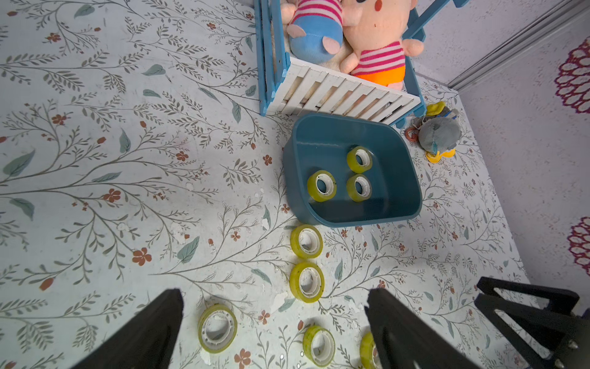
open gripper how much for the roll at (306, 240)? No need to be exact.
I'd estimate 5 centimeters.
How distant is the roll at (306, 240) from the dark teal storage box at (324, 136)? No need to be exact.
Around 18 centimeters.
Figure out whether the roll at (306, 240) or the dark teal storage box is nearer the camera.
That's the roll.
